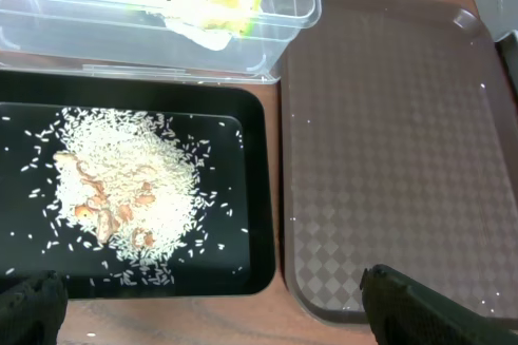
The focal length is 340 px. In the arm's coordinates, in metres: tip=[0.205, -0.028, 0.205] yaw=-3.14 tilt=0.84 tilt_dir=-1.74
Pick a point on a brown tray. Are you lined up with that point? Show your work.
Brown tray: at (410, 196)
Where the gripper would land if it went straight down: (160, 291)
Error right in the picture: about 0.260 m
Error up in the picture: about 0.098 m
Picture right, in the arm's axes = (cos(yaw), sin(yaw)) = (cos(-3.14), sin(-3.14)) = (-1.000, -0.002)
Picture up, in the arm's axes = (-sin(yaw), cos(yaw)) = (0.002, -1.000)
Move = error right * picture right + error up * picture up = 0.260 * (-1.000, -0.002) + 0.098 * (0.002, -1.000) = (-0.260, -0.099) m
Target = tip + move = (0.205, -0.028) + (-0.260, -0.099) = (-0.055, -0.127) m
Distance to move = sqrt((-0.260)^2 + (-0.099)^2) = 0.278 m
Lined up (within 0.02 m)? 0.278 >= 0.02, so no
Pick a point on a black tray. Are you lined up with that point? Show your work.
Black tray: at (19, 96)
Where the gripper would land if it went straight down: (160, 291)
Error right in the picture: about -0.142 m
Error up in the picture: about 0.168 m
Picture right, in the arm's axes = (cos(yaw), sin(yaw)) = (cos(-3.14), sin(-3.14)) = (-1.000, -0.002)
Picture up, in the arm's axes = (-sin(yaw), cos(yaw)) = (0.002, -1.000)
Move = error right * picture right + error up * picture up = -0.142 * (-1.000, -0.002) + 0.168 * (0.002, -1.000) = (0.142, -0.168) m
Target = tip + move = (0.205, -0.028) + (0.142, -0.168) = (0.347, -0.196) m
Distance to move = sqrt(0.142^2 + (-0.168)^2) = 0.220 m
Lined up (within 0.02 m)? 0.220 >= 0.02, so no
